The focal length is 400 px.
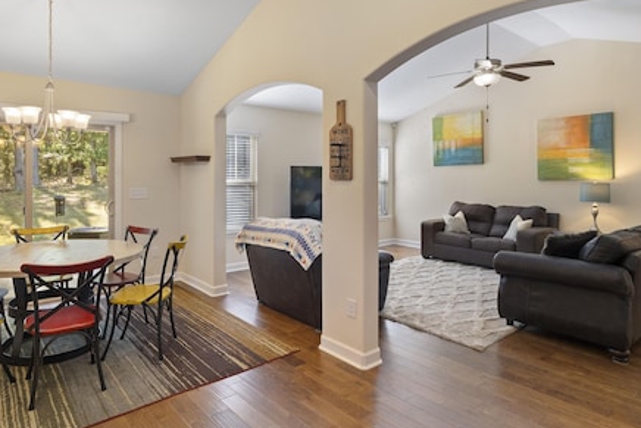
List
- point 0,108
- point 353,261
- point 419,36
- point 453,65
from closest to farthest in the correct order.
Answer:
1. point 419,36
2. point 353,261
3. point 0,108
4. point 453,65

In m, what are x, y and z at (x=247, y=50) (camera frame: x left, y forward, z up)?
(0.76, 3.94, 1.68)

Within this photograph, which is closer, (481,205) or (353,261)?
(353,261)

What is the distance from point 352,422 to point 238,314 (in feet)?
6.65

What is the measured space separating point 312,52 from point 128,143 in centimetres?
278

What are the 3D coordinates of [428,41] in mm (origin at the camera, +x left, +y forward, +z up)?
(-703, 2660, 1149)

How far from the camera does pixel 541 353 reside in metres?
3.42

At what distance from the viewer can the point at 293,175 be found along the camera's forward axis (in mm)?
6518

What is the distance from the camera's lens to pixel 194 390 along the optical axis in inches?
106

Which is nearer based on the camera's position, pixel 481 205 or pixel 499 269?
pixel 499 269

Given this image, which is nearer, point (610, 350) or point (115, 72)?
point (610, 350)

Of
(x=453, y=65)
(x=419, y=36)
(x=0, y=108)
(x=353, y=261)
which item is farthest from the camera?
(x=453, y=65)

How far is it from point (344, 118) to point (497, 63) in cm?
279

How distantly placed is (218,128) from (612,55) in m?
5.51

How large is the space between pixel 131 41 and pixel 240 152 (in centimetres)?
254

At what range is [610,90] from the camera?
5.90 meters

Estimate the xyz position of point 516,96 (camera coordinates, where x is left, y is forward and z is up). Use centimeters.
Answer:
(-319, 683, 197)

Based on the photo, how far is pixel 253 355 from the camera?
3.22 m

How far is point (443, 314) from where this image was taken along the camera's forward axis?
427cm

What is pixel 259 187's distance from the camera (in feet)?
20.8

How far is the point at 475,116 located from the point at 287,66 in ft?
16.1

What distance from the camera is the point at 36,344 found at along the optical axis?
7.61 ft

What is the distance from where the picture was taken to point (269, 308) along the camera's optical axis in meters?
4.36
